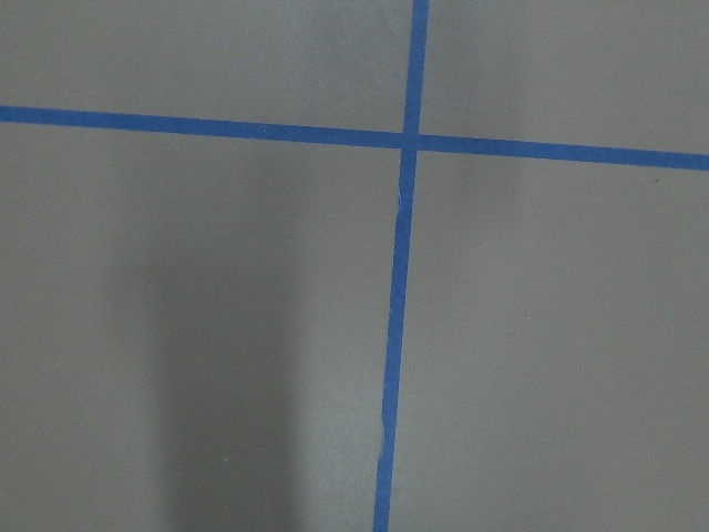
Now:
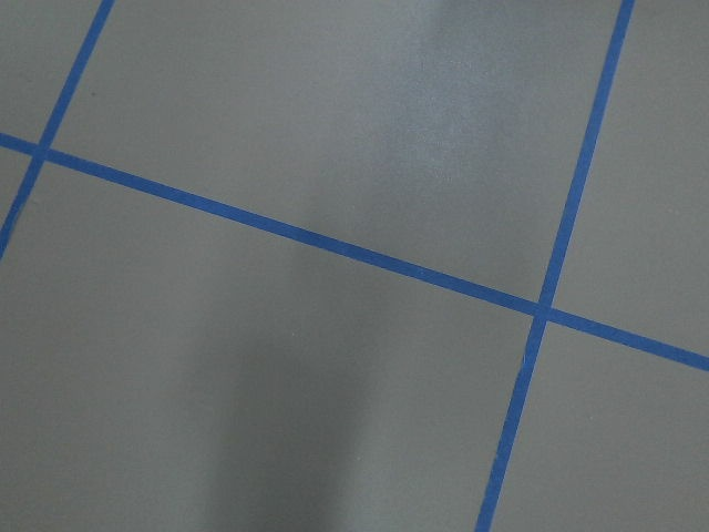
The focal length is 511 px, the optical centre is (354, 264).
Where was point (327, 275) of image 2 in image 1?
[159, 159]
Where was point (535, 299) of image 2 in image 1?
[400, 129]
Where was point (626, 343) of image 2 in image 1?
[509, 153]
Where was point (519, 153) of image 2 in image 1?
out of view
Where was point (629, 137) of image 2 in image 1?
out of view
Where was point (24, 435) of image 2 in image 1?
out of view
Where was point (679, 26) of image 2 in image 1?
out of view
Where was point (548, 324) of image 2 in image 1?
[419, 153]
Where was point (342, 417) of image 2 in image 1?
[218, 309]
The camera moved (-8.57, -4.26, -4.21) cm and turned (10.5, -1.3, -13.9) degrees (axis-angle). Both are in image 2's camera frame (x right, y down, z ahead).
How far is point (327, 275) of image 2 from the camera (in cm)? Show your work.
In image 1: (159, 159)
Lens distortion: small
Without the rotation = (159, 159) rotated by (-10.5, 1.3, 13.9) degrees = (196, 213)
Parallax in x = 196 - 327 = -131 px
Pixels from centre = 196 - 354 = -158 px
Depth = (focal length · move right - pixels from centre · move ahead) / parallax = (511 · (-8.57) - (-158) · (-4.21)) / (-131) = (-4379.27 - 665.18) / (-131) = -5044.45 / (-131) = 38.5 cm
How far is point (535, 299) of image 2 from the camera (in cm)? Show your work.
In image 1: (400, 129)
Lens distortion: small
Without the rotation = (400, 129) rotated by (-10.5, 1.3, 13.9) degrees = (429, 240)
Parallax in x = 429 - 535 = -106 px
Pixels from centre = 429 - 354 = 75 px
Depth = (focal length · move right - pixels from centre · move ahead) / parallax = (511 · (-8.57) - 75 · (-4.21)) / (-106) = (-4379.27 - (-315.75)) / (-106) = -4063.52 / (-106) = 38.3 cm
